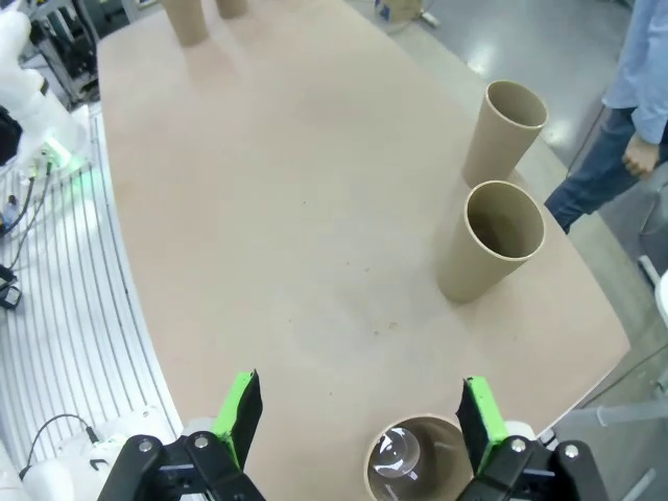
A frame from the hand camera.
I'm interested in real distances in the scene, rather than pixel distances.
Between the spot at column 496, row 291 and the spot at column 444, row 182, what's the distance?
~181 millimeters
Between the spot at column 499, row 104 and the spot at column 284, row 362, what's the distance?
~435 millimeters
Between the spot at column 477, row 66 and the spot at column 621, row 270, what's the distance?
~1410 millimeters
